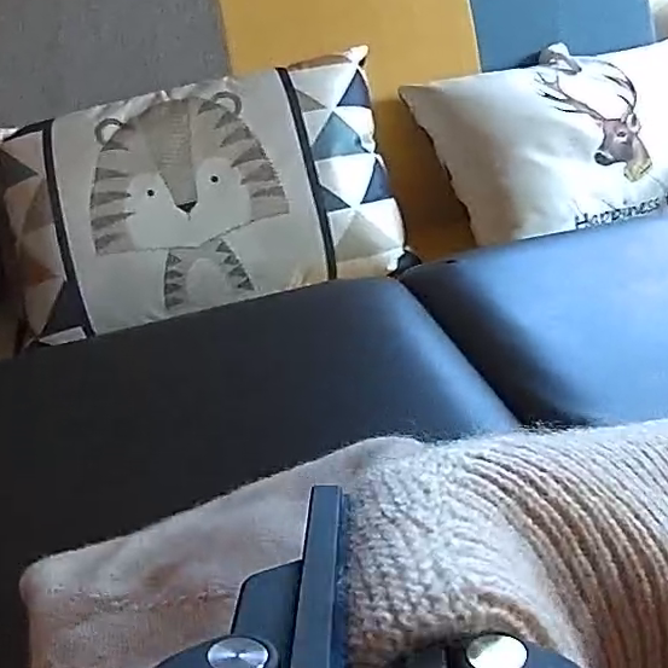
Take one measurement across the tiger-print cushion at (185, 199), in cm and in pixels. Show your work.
Physical span ≈ 50.7 cm
Endpoints: (1, 239), (380, 158)
Apparent span = √((380 − 1)² + (239 − 158)²) = 388 px
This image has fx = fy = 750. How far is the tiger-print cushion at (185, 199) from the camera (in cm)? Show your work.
Depth = focal length × physical span ÷ apparent span = 750 × 50.7 ÷ 388 = 98.0 cm
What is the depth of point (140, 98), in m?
0.928
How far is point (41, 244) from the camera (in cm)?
87.0
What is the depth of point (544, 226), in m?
0.959
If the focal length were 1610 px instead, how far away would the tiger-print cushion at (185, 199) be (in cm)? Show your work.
Depth = focal length × physical span ÷ apparent span = 1610 × 50.7 ÷ 388 = 210.4 cm
